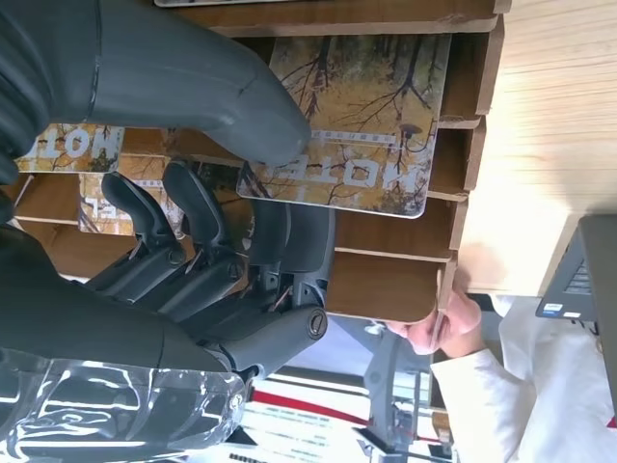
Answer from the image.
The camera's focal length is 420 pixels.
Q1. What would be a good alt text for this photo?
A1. A dark robotic hand reaches toward printed hotel cards in a wooden rack with compartments.

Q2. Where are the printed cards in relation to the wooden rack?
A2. The cards are resting in the compartments of the wooden rack.

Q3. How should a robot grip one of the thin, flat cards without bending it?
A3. Pinch it lightly by the edges

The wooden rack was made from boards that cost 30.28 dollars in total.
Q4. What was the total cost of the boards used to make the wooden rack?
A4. The boards cost 30.28 dollars in total.

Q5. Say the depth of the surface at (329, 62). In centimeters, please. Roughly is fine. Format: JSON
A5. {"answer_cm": 14}

